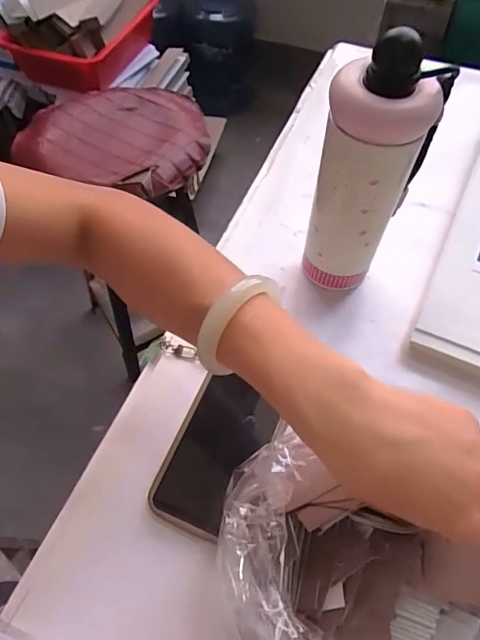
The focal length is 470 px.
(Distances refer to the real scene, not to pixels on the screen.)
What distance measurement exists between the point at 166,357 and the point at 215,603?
0.683 ft

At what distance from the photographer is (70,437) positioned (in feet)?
4.164

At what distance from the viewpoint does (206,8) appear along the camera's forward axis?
1636 millimetres

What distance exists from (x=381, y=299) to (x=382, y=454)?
284 mm

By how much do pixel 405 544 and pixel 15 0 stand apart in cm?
140.9

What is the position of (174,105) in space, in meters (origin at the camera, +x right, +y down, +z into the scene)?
(-0.130, -0.424, 0.936)

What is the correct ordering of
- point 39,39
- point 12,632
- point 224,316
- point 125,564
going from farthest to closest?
1. point 39,39
2. point 125,564
3. point 12,632
4. point 224,316

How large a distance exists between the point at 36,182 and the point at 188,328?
134mm

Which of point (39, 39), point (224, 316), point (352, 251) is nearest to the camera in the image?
point (224, 316)

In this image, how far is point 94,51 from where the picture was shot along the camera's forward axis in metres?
1.206

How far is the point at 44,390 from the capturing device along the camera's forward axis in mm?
1318

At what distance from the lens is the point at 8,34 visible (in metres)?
1.248

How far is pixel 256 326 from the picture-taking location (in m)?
0.266

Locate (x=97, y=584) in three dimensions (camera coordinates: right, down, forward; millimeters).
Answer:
(-106, 197, 353)

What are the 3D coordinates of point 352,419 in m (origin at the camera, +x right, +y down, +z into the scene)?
(0.056, 0.050, 0.237)

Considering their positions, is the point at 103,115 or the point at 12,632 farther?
the point at 103,115

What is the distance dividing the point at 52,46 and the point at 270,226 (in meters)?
1.053

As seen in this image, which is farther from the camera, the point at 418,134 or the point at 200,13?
the point at 200,13

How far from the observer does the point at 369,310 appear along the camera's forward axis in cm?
49.1

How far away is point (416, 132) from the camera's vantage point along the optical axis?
1.112 ft

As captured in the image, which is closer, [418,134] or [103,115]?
[418,134]

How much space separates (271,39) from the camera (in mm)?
1731

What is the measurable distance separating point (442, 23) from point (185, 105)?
48.1cm
